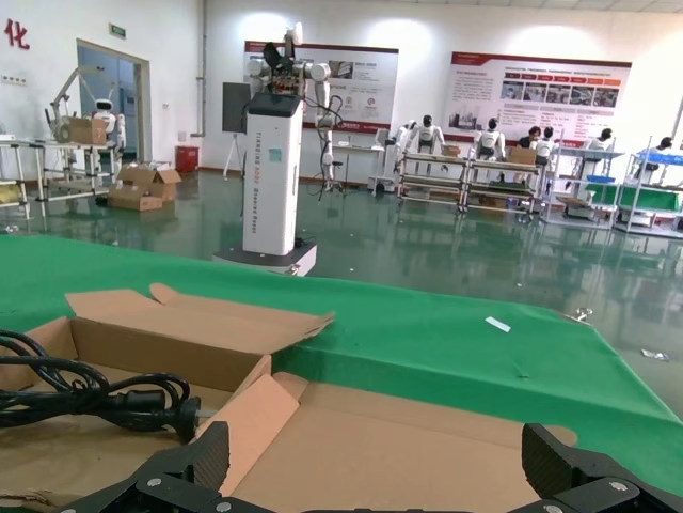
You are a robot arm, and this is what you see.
Q: In terms of depth, which comes first from the camera: pixel <578, 296> or pixel <537, 477>? Reply in plain English.
A: Pixel <537, 477> is nearer the lens.
Q: Pixel <585, 314> is how far from the camera? Use m. Reply in plain English.
A: It's about 2.86 metres away.
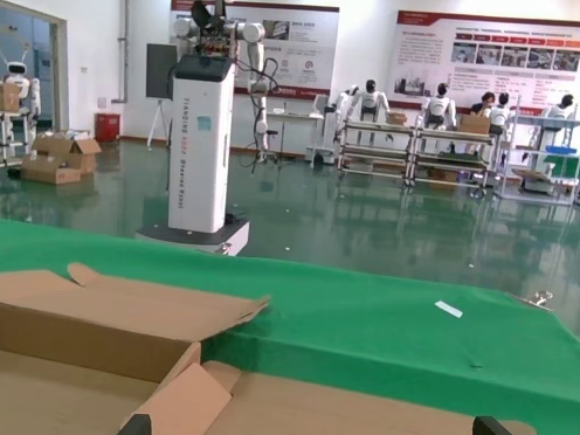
Q: Pixel <545, 82> is how far from the camera? Use m. Reply in plain English.
A: It's about 6.22 metres away.
